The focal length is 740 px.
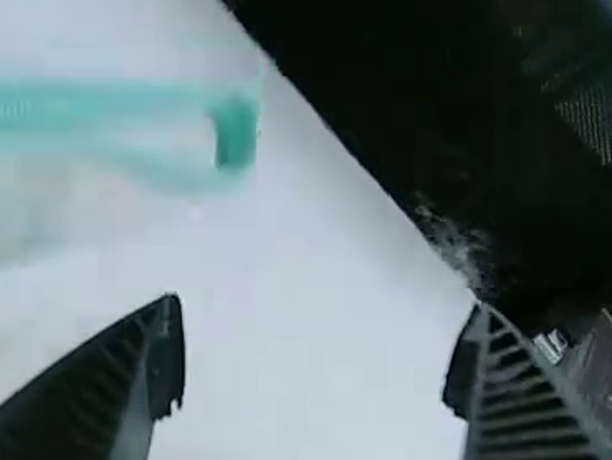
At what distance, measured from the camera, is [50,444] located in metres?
0.10

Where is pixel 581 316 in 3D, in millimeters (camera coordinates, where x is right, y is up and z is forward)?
(226, -71, 640)

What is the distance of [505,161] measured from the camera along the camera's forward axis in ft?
1.96

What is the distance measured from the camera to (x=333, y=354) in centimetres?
43.5

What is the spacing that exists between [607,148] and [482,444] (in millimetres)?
461

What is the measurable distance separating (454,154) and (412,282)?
0.558 feet

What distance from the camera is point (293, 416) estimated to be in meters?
0.40

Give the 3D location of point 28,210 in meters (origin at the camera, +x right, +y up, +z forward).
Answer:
(-0.141, 0.010, 0.371)

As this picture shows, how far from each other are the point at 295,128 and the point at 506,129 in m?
0.17

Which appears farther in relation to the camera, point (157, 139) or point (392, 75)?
point (392, 75)

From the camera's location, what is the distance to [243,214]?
448 millimetres

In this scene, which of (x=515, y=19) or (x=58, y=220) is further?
(x=515, y=19)

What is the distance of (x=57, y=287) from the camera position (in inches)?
14.19

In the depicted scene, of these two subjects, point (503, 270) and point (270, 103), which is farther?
point (503, 270)

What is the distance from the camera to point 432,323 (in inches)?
19.36

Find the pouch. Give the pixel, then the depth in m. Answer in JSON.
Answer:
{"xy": [17, 116], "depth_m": 0.160}

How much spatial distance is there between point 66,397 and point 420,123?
1.827 ft

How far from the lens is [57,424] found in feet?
0.32
